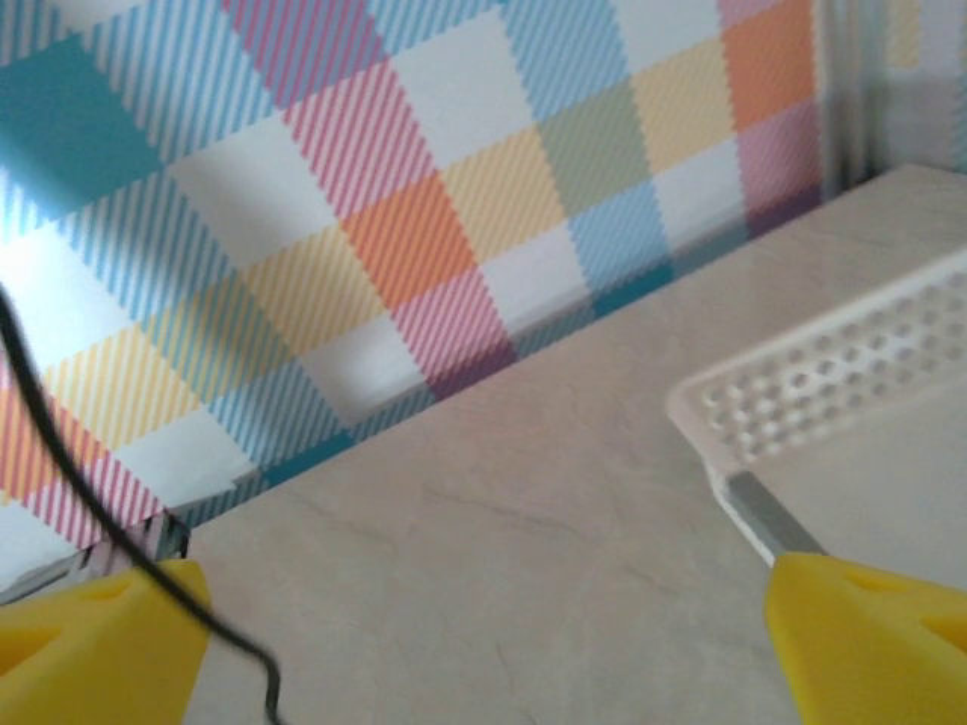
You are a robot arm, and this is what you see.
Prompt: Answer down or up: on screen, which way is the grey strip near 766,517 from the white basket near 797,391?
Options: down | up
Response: down

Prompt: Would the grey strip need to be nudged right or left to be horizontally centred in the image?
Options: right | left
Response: left

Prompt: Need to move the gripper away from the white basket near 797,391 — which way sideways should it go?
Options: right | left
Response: left

